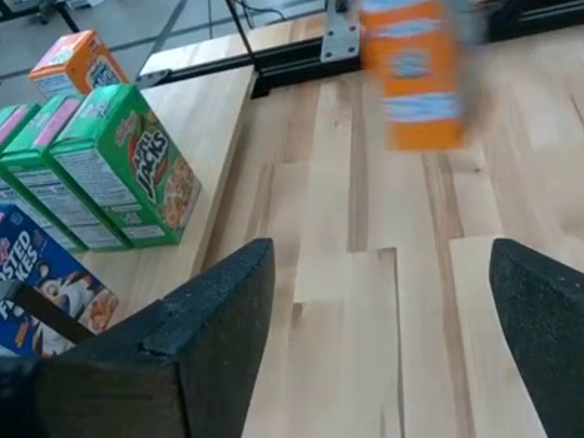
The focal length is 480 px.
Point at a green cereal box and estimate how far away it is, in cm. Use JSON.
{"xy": [116, 150], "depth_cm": 35.4}
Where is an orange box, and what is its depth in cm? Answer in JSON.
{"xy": [76, 67], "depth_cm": 45.6}
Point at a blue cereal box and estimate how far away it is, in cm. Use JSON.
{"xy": [3, 251], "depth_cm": 29.6}
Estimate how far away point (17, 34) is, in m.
3.67
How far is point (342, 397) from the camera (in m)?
0.33
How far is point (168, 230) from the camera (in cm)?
40.5
